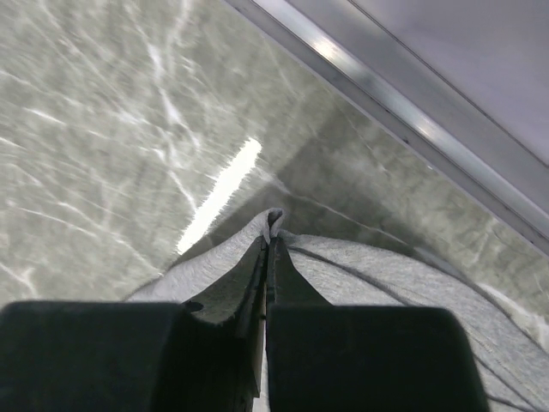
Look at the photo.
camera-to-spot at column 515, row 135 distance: 19.8 cm
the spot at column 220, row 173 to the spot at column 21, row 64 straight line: 12.7 cm
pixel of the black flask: not in view
